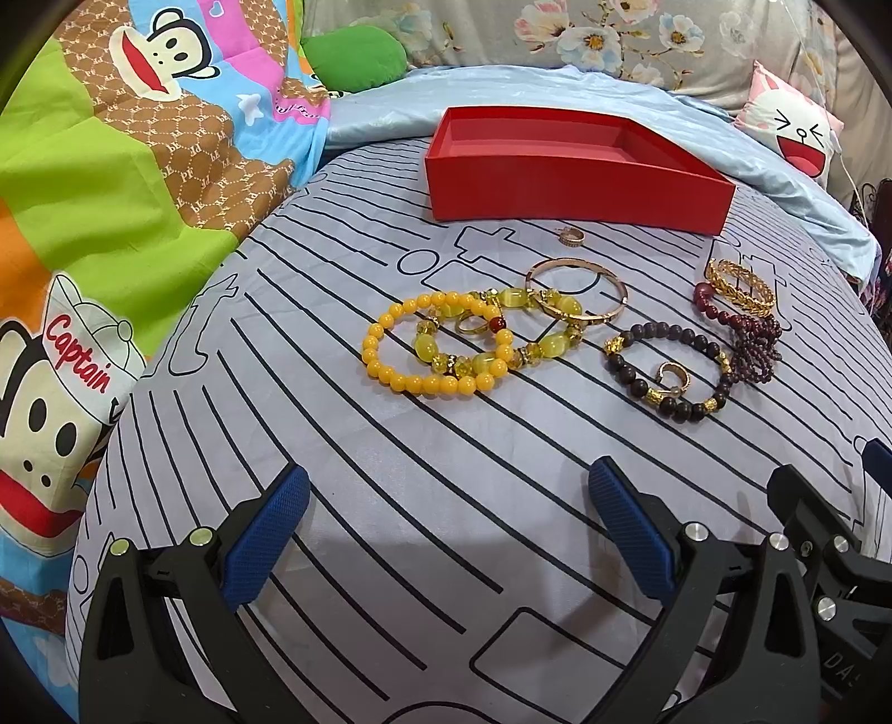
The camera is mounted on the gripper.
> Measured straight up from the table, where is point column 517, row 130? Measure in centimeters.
~1.5cm
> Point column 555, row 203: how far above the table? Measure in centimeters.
~1.6cm
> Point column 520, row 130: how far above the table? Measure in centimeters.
~1.5cm
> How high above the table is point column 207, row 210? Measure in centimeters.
~2.6cm
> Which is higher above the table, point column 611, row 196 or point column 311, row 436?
point column 611, row 196
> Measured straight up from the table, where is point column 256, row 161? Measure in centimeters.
~3.8cm
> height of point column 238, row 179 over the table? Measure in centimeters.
~3.1cm
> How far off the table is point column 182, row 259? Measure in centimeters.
~1.6cm
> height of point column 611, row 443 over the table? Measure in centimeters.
~0.0cm
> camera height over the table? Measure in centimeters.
~12.0cm
